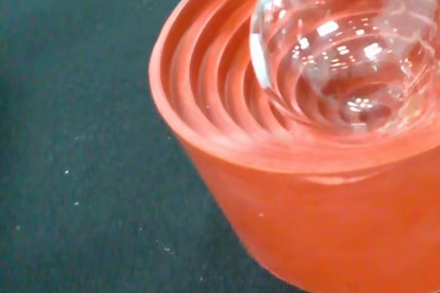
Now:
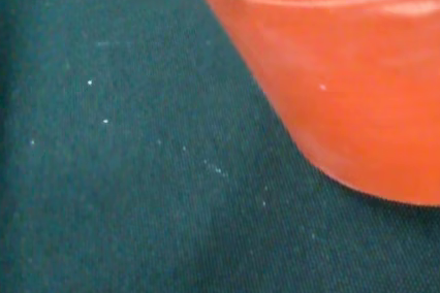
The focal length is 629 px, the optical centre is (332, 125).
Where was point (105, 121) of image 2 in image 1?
[76, 203]
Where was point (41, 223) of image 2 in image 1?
[13, 289]
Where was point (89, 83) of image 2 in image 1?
[66, 172]
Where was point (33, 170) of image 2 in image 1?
[10, 243]
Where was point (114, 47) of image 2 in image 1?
[90, 138]
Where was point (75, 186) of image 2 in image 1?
[45, 258]
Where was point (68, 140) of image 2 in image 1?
[43, 218]
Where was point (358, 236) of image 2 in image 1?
out of view
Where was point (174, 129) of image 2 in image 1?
[133, 212]
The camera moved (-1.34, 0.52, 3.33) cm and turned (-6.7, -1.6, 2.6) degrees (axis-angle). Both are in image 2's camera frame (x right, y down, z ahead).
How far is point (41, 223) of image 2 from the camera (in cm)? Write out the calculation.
In image 1: (13, 289)
Lens distortion: small
With the camera's turn undone = (13, 289) rotated by (6.7, 1.6, -2.6) degrees = (48, 224)
Parallax in x = 48 − 41 = 7 px, too small to triangulate
Depth ≈ 14.7 cm
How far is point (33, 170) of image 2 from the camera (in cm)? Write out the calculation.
In image 1: (10, 243)
Lens distortion: too large to triangulate
Depth ≈ 15.8 cm
